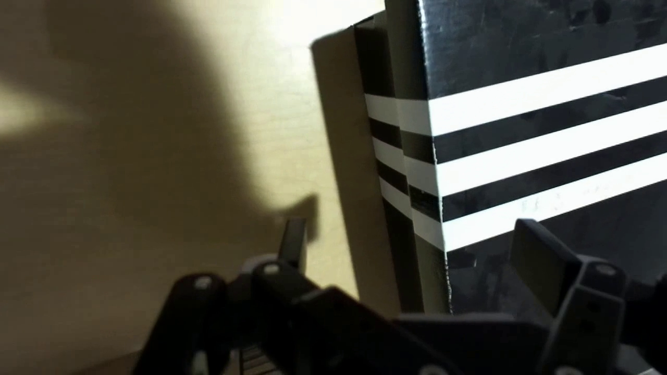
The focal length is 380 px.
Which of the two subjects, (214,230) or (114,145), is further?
(214,230)

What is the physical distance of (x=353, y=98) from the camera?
12.91 inches

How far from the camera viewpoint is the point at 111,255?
0.31 m

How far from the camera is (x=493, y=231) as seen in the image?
0.802ft

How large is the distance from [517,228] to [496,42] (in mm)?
109

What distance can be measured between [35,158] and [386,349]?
1.012ft

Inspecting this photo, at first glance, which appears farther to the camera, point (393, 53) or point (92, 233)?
point (92, 233)

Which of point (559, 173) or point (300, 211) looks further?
point (300, 211)

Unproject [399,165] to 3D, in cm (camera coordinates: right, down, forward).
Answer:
(4.7, -1.8, 28.8)

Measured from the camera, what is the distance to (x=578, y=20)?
0.22 meters

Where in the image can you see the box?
(521,155)

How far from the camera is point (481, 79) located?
0.21 metres

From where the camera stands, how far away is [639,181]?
0.27 meters

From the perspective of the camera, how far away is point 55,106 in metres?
0.27

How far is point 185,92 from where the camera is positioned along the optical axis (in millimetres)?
290

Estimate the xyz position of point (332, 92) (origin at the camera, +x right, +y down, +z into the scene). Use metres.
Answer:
(-0.003, -0.081, 0.322)

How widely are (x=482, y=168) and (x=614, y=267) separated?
119 mm

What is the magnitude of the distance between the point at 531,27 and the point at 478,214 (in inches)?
4.33
